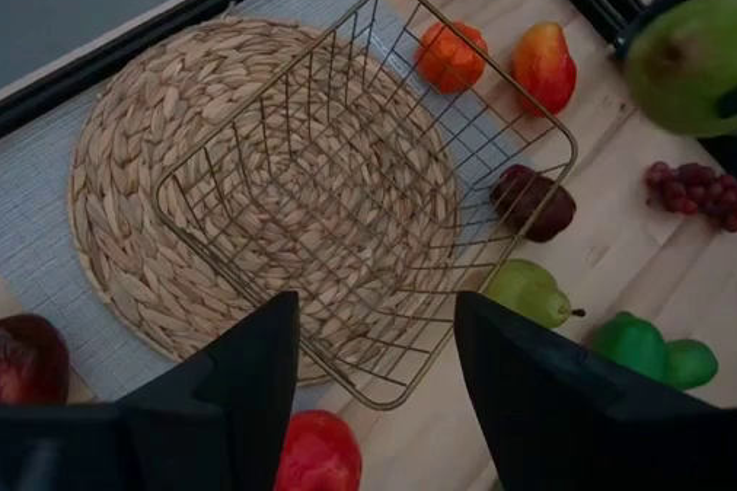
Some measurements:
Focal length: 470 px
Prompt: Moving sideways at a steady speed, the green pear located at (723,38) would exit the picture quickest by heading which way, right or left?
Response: right

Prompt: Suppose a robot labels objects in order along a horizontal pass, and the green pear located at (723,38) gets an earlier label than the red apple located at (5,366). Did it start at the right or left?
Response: right

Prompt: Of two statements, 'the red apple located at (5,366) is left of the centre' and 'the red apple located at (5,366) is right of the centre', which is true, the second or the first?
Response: the first

